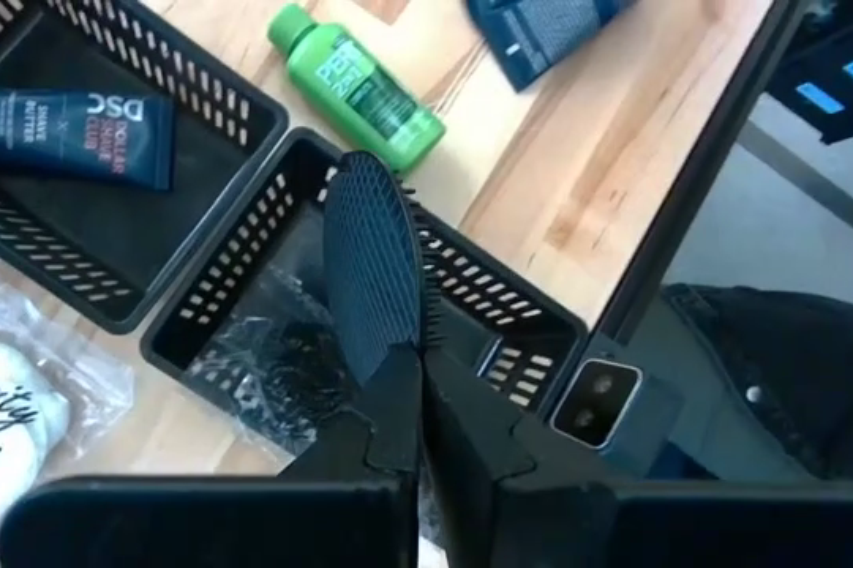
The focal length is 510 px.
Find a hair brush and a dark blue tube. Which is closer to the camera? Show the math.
Hair brush: at (373, 270), depth ≈ 12.9 cm
Dark blue tube: at (33, 117), depth ≈ 22.4 cm
Comparison: 12.9 < 22.4
Closer to the camera: hair brush
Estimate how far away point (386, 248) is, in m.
0.12
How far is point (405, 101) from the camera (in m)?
0.25
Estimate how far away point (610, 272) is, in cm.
28.7
